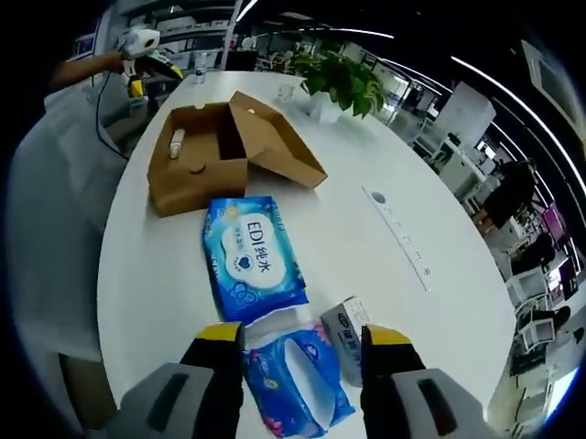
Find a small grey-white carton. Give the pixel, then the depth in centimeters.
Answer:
[347, 335], 20.0 centimeters

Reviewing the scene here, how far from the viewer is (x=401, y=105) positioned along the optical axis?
4.12m

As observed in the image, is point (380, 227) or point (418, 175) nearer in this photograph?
point (380, 227)

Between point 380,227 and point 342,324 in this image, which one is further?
point 380,227

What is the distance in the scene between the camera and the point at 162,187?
221 millimetres

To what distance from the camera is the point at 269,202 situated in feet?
0.96

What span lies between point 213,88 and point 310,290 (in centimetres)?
104.7

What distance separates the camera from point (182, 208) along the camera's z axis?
273 millimetres

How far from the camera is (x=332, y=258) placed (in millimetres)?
313

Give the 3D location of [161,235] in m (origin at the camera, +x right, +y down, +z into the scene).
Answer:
(-0.220, 0.000, 0.247)

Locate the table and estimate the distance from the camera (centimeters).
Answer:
(366, 237), 36.3 centimeters

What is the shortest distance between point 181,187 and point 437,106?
5978 mm

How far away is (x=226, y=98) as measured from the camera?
0.62 meters

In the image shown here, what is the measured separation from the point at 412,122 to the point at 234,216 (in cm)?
556.1

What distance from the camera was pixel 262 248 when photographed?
249 mm

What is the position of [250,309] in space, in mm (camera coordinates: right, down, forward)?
(-58, 84, 202)

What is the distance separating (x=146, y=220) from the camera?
0.25 metres

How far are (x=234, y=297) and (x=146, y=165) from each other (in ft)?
1.25

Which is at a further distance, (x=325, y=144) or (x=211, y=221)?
(x=325, y=144)
